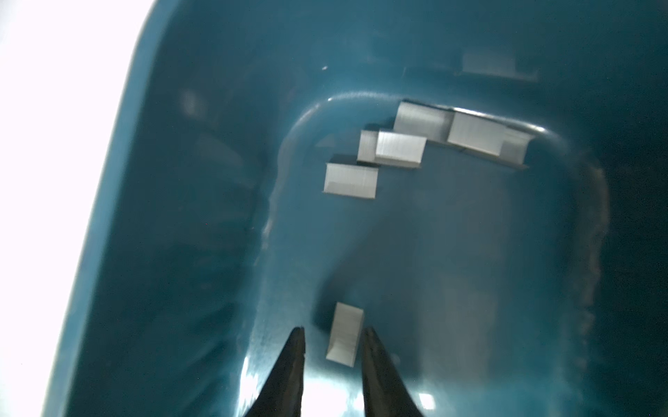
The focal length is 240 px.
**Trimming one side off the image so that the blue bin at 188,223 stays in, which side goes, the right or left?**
right

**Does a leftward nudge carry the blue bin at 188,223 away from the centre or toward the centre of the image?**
away from the centre

